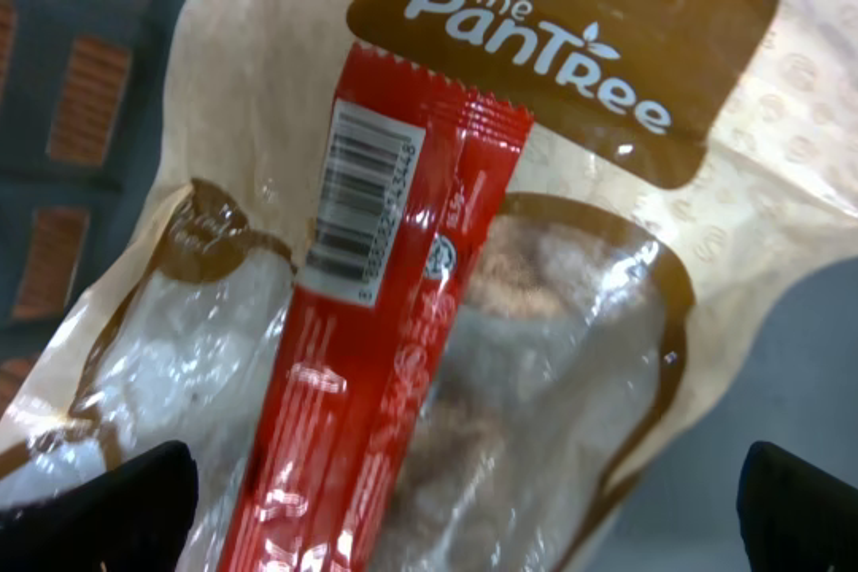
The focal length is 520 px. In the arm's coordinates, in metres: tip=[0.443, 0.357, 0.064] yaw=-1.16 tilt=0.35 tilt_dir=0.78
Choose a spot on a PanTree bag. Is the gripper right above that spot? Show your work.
PanTree bag: at (712, 272)
Spot straight below the gripper: (461, 448)
Gap right in the image ≈ 0.049 m
Gap up in the image ≈ 0.035 m
Image right, in the arm's axes = (cos(yaw), sin(yaw)) = (cos(-1.16), sin(-1.16)) = (0.399, -0.917)
Image up, in the arm's axes = (-sin(yaw), cos(yaw)) = (0.917, 0.399)
Move = gap right · image right + gap up · image up = 0.049 · (0.399, -0.917) + 0.035 · (0.917, 0.399) = (0.052, -0.031) m
Goal = tip + move = (0.443, 0.357) + (0.052, -0.031) = (0.495, 0.326) m
Length of the move = √(0.052² + (-0.031)²) = 0.061 m
Lined up (within 0.02 m)? 0.061 ≥ 0.02, so no
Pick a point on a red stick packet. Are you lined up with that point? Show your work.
Red stick packet: at (378, 318)
Spot straight below the gripper: (461, 448)
Gap right in the image ≈ -0.014 m
Gap up in the image ≈ 0.028 m
Image right, in the arm's axes = (cos(yaw), sin(yaw)) = (cos(-1.16), sin(-1.16)) = (0.399, -0.917)
Image up, in the arm's axes = (-sin(yaw), cos(yaw)) = (0.917, 0.399)
Move = gap right · image right + gap up · image up = -0.014 · (0.399, -0.917) + 0.028 · (0.917, 0.399) = (0.020, 0.024) m
Goal = tip + move = (0.443, 0.357) + (0.020, 0.024) = (0.463, 0.381) m
Length of the move = √(0.020² + 0.024²) = 0.031 m
Lined up (within 0.02 m)? 0.031 ≥ 0.02, so no
